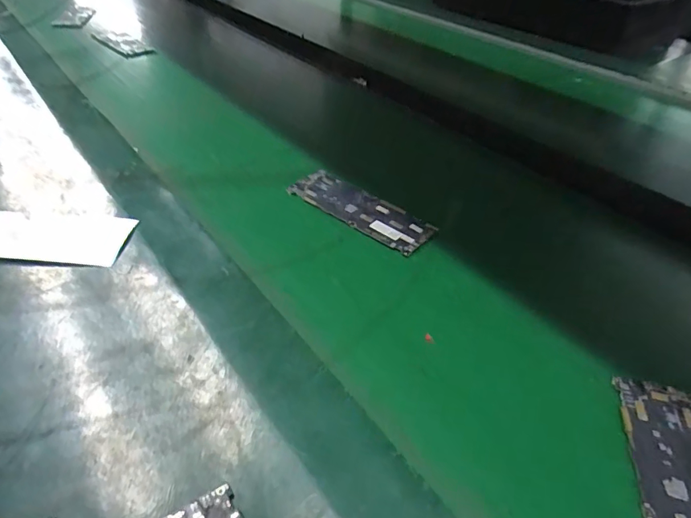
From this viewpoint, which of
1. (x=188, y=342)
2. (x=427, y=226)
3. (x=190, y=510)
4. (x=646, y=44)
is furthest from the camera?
(x=646, y=44)

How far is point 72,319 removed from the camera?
28.5 centimetres

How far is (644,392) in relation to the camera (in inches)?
9.31

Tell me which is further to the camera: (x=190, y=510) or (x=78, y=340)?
(x=78, y=340)

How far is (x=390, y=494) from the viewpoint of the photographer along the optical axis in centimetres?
18.7

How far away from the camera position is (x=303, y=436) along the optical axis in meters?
0.210

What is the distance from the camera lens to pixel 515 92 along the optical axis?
0.698m

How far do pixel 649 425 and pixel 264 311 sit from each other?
0.696ft

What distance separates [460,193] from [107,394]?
573mm

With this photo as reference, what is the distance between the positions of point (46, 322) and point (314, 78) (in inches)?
20.30

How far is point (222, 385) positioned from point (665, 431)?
0.238 m

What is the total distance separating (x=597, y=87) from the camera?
25.64 inches

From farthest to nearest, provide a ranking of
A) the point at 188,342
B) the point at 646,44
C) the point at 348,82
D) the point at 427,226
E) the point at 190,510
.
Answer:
the point at 646,44
the point at 348,82
the point at 427,226
the point at 188,342
the point at 190,510

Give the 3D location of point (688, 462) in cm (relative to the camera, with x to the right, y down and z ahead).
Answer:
(16.4, 9.7, 21.0)

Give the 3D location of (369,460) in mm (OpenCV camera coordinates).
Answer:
(11, 91, 198)

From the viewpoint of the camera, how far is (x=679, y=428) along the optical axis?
22.2 cm

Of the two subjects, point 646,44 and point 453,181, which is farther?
point 646,44

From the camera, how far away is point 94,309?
0.284 m

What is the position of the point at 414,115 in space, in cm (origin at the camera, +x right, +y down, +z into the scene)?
(8.8, -18.2, 56.0)

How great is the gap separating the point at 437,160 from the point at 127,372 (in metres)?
0.491

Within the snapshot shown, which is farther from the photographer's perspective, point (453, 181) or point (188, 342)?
point (453, 181)

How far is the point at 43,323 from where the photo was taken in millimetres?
285

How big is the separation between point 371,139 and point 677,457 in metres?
0.539
